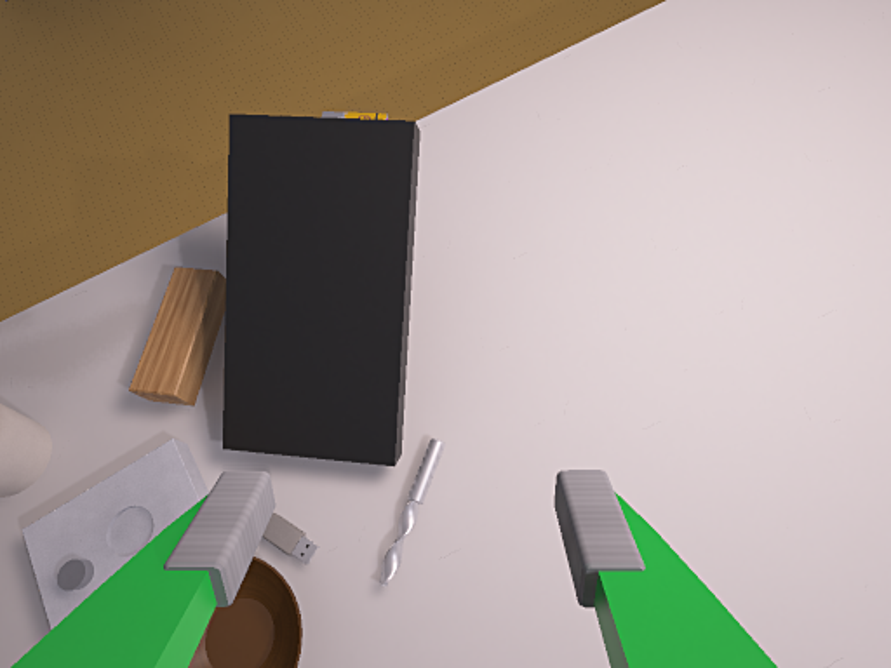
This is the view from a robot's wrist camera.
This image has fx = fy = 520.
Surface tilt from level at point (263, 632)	0 deg
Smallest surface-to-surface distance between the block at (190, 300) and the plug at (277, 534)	96 mm
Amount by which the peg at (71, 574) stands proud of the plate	7 mm
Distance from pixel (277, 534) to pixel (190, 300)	172 mm
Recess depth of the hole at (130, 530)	4 mm
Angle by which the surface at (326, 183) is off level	29 deg
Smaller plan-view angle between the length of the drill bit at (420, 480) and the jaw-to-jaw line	69 deg
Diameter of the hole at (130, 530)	29 mm
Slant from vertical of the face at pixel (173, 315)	90 deg
